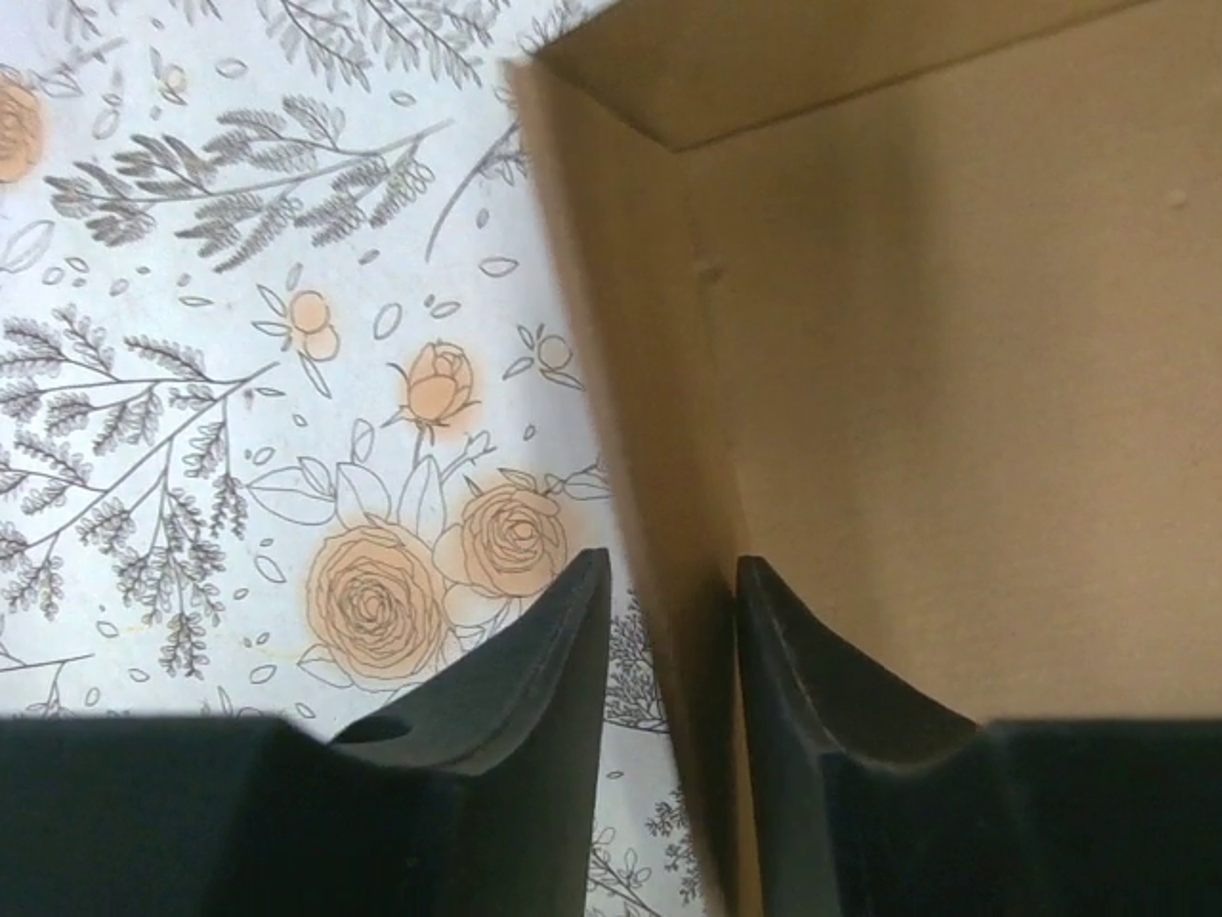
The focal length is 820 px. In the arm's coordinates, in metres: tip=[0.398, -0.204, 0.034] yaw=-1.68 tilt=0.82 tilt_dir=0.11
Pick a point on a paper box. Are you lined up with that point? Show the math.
Paper box: at (1026, 266)
Going straight down, the gripper lands at: (678, 570)
Gap right in the picture ≈ 0.061 m
Gap up in the picture ≈ 0.057 m
Picture right, in the arm's axes = (cos(yaw), sin(yaw)) = (cos(-1.68), sin(-1.68)) = (-0.109, -0.994)
Picture up, in the arm's axes = (-sin(yaw), cos(yaw)) = (0.994, -0.109)
Move = gap right × picture right + gap up × picture up = 0.061 × (-0.109, -0.994) + 0.057 × (0.994, -0.109) = (0.050, -0.067) m
Goal = tip + move = (0.398, -0.204) + (0.050, -0.067) = (0.448, -0.271) m
Distance to move = √(0.050² + (-0.067)²) = 0.084 m
Lined up (within 0.02 m)? 0.084 ≥ 0.02, so no
